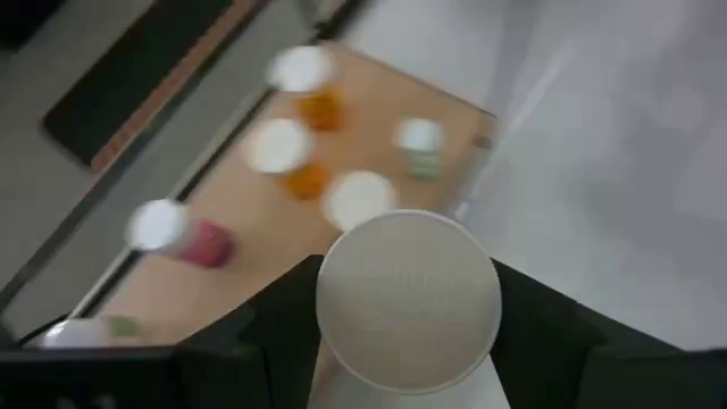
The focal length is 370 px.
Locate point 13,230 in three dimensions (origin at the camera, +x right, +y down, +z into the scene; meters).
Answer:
(-1.335, 0.083, 1.375)

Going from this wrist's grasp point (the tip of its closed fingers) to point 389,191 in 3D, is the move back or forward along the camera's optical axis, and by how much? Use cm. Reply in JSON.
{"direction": "forward", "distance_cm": 16.0}

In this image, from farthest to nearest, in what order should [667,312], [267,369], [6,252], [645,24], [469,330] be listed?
[6,252], [645,24], [667,312], [469,330], [267,369]

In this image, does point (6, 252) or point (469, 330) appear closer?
point (469, 330)

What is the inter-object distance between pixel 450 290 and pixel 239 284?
0.923 ft

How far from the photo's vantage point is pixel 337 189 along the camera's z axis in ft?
0.90

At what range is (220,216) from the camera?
35.3 cm

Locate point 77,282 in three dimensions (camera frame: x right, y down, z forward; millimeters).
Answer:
(-998, 257, 1256)

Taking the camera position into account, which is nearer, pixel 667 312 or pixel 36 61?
pixel 667 312

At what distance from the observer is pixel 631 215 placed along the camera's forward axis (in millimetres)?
339

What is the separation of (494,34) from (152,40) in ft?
5.41

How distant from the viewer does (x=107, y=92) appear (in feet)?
4.93

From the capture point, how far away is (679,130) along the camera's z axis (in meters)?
0.35

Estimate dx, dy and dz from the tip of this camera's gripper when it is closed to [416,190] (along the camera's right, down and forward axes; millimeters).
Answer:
(35, -35, 224)

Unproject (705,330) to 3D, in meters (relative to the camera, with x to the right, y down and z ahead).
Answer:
(0.279, 0.100, 0.300)

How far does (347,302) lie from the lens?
0.293ft

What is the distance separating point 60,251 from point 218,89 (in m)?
0.82

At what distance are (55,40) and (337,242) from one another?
2266 mm

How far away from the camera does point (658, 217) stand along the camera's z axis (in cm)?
33.4

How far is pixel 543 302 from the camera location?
74 millimetres

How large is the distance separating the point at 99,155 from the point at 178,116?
33.0cm

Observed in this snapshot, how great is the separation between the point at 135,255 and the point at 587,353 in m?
0.43

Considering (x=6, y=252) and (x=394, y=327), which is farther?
(x=6, y=252)

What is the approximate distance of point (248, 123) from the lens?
1.352 ft

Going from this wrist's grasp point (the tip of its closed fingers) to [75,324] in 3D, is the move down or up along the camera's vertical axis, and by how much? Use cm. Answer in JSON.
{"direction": "down", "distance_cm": 6.4}

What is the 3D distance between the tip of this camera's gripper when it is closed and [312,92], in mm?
249

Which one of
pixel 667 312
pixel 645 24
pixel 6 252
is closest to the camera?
pixel 667 312
